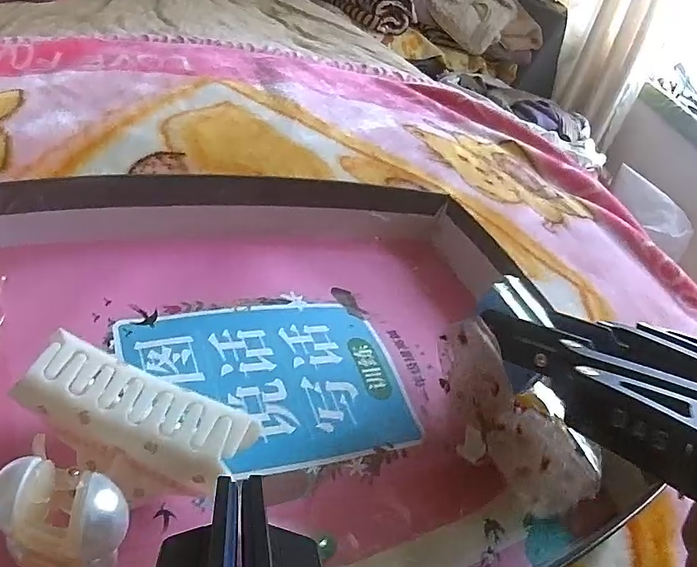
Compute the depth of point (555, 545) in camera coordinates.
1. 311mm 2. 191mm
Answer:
2.
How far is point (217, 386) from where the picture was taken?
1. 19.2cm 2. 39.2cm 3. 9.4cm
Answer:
1.
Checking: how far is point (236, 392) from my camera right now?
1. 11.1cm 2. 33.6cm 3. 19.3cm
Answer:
3.
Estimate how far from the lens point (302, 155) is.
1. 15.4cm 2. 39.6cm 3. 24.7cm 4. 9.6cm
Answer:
2.
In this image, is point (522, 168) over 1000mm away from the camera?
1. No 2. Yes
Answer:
1.
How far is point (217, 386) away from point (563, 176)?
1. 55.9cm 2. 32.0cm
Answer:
1.
